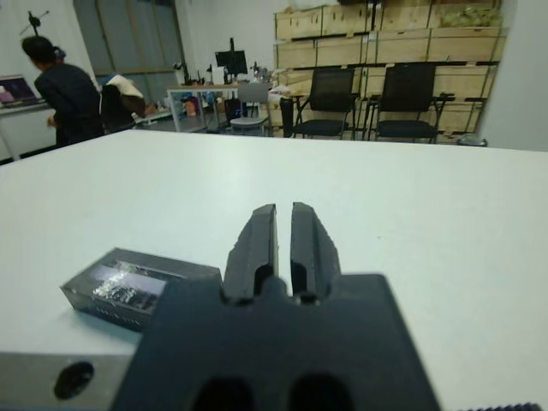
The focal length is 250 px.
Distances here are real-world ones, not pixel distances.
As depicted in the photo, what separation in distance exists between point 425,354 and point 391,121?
3.006 m

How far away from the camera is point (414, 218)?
311mm

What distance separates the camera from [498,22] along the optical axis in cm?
226.5

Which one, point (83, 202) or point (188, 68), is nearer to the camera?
point (83, 202)

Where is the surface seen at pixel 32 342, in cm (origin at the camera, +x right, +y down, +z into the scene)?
(-18.4, 9.1, 18.1)

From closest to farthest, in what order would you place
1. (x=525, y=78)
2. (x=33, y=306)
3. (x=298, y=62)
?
(x=33, y=306)
(x=525, y=78)
(x=298, y=62)

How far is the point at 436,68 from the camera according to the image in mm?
2492

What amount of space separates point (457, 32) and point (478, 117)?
86.1 cm

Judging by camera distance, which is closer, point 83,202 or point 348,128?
point 83,202

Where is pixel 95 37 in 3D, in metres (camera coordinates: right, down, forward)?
(-2.788, -2.719, 3.684)

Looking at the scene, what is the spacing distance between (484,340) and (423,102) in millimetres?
3014

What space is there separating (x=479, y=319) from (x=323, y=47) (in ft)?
11.934

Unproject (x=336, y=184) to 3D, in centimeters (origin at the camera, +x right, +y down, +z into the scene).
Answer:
(8.6, -5.7, 41.1)

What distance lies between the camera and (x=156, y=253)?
0.273m

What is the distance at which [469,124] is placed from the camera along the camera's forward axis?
2.687 metres

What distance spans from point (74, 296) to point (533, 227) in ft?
1.514

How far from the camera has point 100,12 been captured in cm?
366.7

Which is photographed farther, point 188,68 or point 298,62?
point 188,68

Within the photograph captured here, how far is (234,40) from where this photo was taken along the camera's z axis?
13.694 feet

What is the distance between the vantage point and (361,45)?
286.5 cm

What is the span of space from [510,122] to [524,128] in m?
0.189

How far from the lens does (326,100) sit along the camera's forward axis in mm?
2839

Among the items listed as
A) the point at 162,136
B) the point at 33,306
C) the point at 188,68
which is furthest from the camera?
the point at 188,68
